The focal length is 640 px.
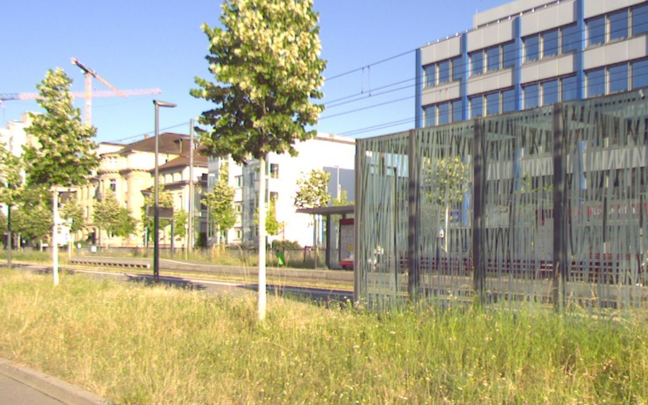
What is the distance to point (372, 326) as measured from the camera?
7905 mm

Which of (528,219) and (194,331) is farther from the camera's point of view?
(194,331)

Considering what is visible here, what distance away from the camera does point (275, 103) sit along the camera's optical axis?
9866 millimetres

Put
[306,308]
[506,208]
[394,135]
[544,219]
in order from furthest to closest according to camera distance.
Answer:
[306,308] > [394,135] > [506,208] > [544,219]

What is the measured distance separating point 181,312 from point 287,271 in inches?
684

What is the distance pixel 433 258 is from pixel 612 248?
271 cm

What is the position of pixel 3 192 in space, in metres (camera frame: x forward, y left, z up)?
(26.14, 11.94, 0.32)

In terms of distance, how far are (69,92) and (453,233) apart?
509 inches

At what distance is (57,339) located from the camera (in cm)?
912

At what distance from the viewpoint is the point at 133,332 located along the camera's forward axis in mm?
9954

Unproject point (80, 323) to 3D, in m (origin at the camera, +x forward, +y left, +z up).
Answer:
(10.82, 3.85, -1.90)

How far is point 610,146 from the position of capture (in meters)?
6.58

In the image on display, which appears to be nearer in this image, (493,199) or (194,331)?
(493,199)

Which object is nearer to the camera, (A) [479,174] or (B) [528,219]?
(B) [528,219]

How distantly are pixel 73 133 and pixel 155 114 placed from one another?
246 centimetres

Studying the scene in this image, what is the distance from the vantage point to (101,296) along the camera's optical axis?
15.3 m

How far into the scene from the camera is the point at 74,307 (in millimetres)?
12406

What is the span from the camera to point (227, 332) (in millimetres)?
9336

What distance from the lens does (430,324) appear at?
6.97m

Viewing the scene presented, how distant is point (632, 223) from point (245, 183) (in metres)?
72.1

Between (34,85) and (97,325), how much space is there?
8.86 meters

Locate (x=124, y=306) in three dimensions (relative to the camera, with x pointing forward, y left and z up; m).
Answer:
(12.80, 3.76, -1.94)

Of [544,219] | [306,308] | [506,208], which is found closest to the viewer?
[544,219]
